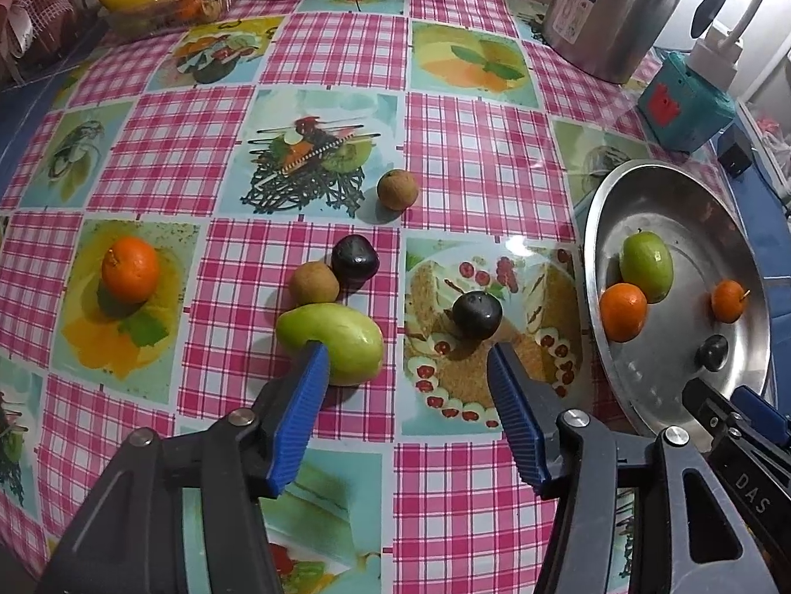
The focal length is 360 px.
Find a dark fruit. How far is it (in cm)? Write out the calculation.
Location: (478, 312)
Edges: (451, 310), (501, 319)
Apparent span = √((501 − 451)² + (319 − 310)²) = 51 px
Physical span ≈ 2.7 cm
Depth = focal length × physical span ÷ apparent span = 360 × 2.7 ÷ 51 = 19.1 cm
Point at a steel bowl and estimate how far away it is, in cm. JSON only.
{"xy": [653, 196], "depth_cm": 24.0}
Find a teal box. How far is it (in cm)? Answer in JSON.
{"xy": [679, 104], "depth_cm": 24.6}
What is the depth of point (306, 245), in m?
0.203
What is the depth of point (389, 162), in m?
0.232
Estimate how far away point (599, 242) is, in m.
0.216
